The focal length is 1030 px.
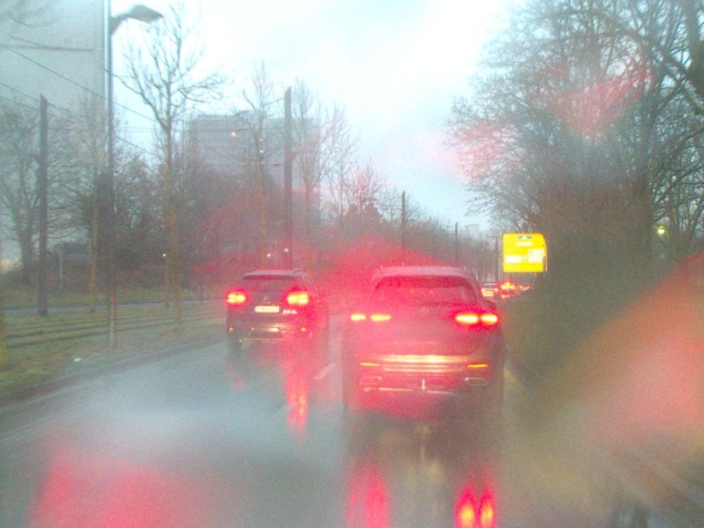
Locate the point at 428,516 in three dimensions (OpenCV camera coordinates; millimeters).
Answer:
(790, 2488, 10631)

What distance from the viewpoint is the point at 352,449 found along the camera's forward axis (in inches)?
418

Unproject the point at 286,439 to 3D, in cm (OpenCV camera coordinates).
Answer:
(-67, 171, 1056)

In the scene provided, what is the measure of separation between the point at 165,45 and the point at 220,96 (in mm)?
1709

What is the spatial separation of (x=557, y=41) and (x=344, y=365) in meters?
11.6

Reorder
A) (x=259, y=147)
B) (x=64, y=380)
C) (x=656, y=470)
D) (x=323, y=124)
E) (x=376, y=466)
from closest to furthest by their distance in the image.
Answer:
(x=656, y=470) < (x=376, y=466) < (x=64, y=380) < (x=259, y=147) < (x=323, y=124)

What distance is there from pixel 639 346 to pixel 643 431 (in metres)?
11.7

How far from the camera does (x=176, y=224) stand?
25.3m

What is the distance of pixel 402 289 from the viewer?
10.9 metres

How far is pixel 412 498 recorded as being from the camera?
1060 centimetres

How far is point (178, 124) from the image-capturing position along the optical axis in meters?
25.6

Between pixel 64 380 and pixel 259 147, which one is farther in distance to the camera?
pixel 259 147

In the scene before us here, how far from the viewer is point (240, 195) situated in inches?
2842

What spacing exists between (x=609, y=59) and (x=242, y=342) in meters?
12.1

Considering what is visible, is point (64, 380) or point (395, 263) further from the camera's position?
point (64, 380)

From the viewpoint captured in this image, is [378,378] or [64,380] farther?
[64,380]

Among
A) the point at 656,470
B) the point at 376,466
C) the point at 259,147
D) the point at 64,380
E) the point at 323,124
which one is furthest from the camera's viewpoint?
the point at 323,124

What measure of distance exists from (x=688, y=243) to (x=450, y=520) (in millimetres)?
60990

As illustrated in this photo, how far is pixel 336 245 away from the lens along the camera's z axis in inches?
430

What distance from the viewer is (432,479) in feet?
35.0

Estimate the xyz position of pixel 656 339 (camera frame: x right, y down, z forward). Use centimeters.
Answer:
(681, 162, 2276)

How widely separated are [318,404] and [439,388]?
127cm

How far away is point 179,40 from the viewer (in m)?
25.7
